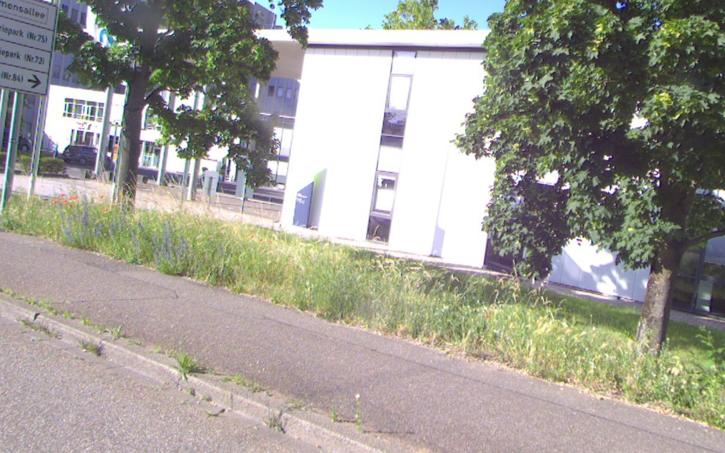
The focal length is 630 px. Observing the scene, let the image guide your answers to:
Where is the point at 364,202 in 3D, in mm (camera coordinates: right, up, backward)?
(117, 945, -26243)

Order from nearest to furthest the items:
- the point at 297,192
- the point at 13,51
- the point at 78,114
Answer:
the point at 13,51
the point at 297,192
the point at 78,114

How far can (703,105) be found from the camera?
5.17 metres

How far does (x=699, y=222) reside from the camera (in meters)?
10.1

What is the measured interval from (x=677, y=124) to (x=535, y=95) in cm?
155

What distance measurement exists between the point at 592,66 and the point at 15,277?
659 cm

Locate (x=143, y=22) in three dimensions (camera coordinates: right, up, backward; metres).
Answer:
(-4.94, 4.49, -14.86)

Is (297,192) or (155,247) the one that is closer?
(155,247)

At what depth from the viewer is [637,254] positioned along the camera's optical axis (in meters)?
8.65

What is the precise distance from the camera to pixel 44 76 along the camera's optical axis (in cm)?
1328

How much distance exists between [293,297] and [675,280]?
17.3 ft

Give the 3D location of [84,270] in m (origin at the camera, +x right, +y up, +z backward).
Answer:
(-3.59, -0.54, -8.69)

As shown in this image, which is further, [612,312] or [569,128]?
[612,312]

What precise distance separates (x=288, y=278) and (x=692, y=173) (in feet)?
17.2

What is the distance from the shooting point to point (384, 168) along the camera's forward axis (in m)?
25.6

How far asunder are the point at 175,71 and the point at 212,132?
1.63 m

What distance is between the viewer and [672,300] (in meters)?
8.60

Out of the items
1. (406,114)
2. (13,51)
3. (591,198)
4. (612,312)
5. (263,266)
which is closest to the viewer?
(591,198)

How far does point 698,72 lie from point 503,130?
432 centimetres

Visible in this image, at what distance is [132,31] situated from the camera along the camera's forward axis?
596 inches

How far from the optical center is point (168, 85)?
16.1 metres

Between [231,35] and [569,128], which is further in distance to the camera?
[231,35]

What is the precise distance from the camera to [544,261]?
32.2 feet
